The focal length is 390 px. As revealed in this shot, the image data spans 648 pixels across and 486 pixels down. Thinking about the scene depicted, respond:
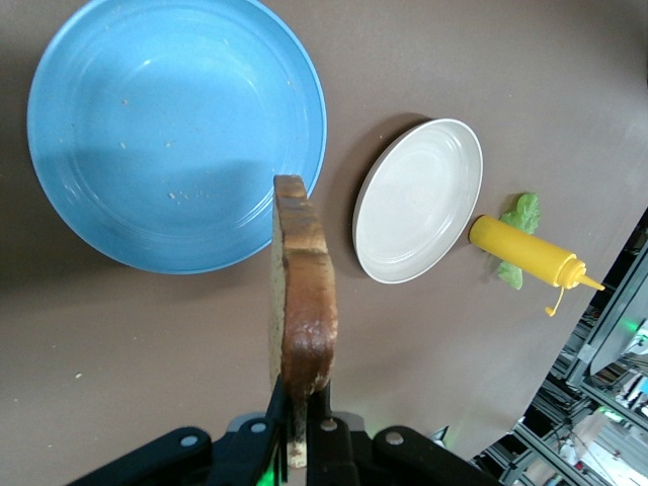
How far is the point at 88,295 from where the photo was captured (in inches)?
11.51

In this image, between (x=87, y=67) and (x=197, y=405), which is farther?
(x=197, y=405)

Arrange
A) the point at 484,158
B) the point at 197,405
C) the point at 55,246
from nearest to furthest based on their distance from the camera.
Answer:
the point at 55,246 → the point at 197,405 → the point at 484,158

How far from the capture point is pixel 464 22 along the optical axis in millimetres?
391

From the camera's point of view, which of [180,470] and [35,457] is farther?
[35,457]

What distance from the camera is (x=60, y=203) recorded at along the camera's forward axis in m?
0.233

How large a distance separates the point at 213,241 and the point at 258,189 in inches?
2.22

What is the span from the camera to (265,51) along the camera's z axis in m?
0.279

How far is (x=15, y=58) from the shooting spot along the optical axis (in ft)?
0.693

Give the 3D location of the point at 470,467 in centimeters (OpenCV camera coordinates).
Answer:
(3.6, 5.5, 9.7)

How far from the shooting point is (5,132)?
0.729ft

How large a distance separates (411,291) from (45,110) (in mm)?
466

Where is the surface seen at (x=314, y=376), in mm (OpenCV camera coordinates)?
(-5, 48, 147)

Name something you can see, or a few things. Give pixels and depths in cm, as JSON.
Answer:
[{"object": "blue plate", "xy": [152, 132], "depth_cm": 25.9}, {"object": "brown toasted bread slice", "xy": [301, 303], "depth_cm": 14.5}, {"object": "cream-white plate", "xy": [417, 200], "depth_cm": 46.9}]

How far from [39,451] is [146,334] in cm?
12.8

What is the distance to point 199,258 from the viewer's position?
0.314 metres

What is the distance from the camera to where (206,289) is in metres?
0.352

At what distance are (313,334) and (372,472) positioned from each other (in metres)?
0.050
